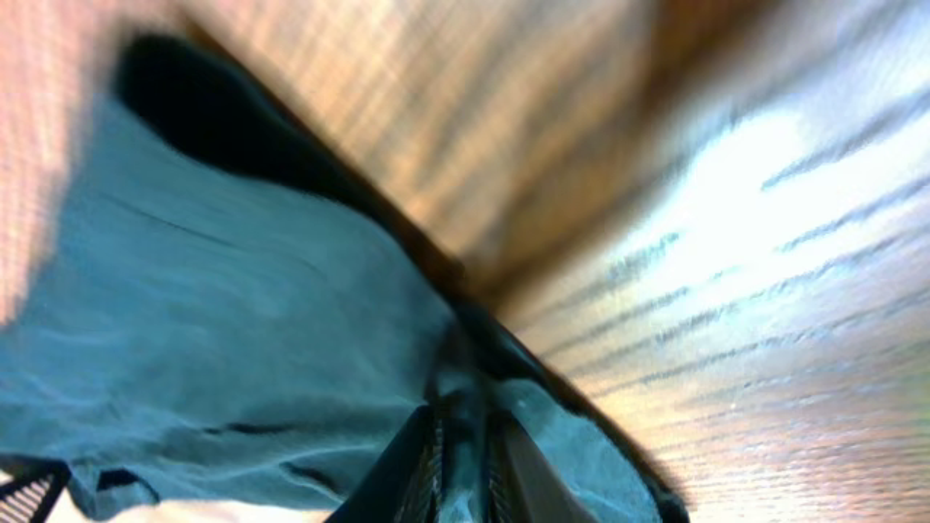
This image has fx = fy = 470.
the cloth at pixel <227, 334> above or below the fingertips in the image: above
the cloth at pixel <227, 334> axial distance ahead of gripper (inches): 1.5
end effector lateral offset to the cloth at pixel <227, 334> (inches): left: 2.5
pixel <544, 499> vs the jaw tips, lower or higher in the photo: lower
